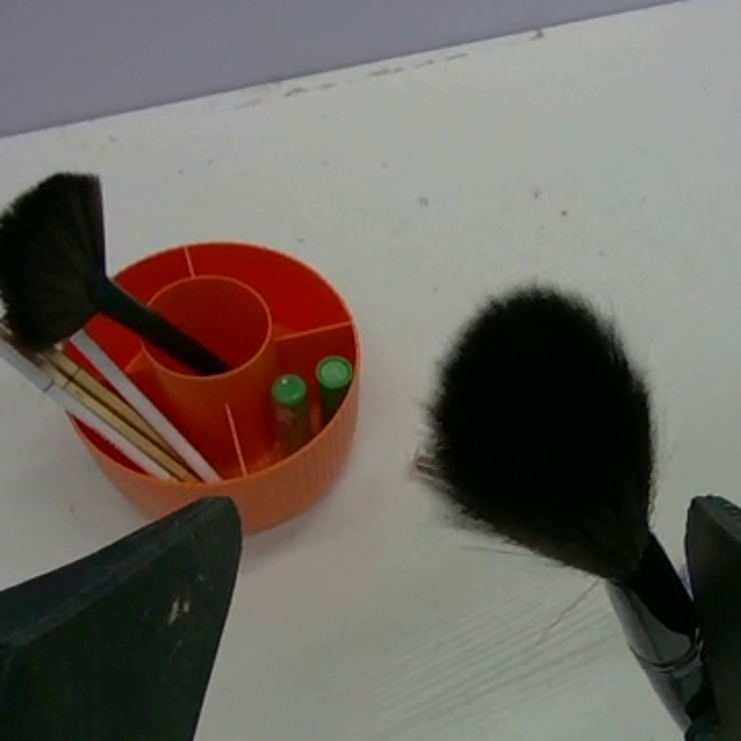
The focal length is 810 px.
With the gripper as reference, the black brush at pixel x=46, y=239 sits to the left.
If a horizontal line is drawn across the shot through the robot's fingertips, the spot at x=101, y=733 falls below it.
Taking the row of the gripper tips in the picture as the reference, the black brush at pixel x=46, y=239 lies above it.
